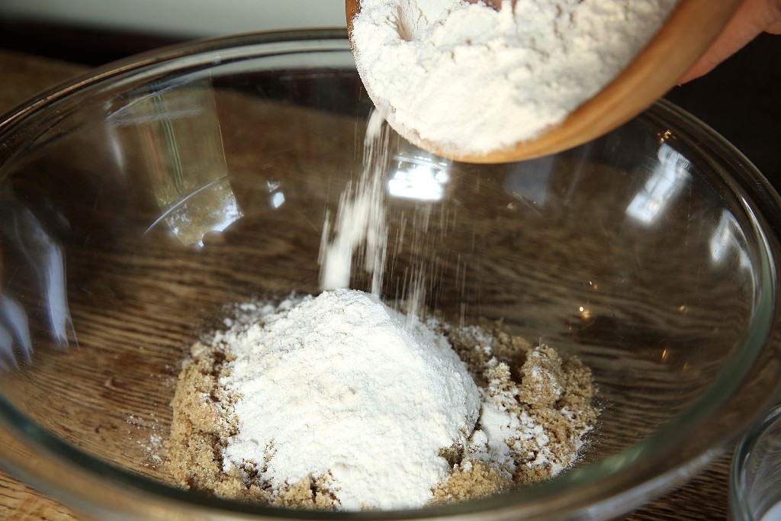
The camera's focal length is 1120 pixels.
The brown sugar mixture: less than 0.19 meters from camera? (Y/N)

N

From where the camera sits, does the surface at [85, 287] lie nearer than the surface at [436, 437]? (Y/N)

N

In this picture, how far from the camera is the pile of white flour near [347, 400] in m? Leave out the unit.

0.382

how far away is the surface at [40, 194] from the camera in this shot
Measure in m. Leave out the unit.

0.420

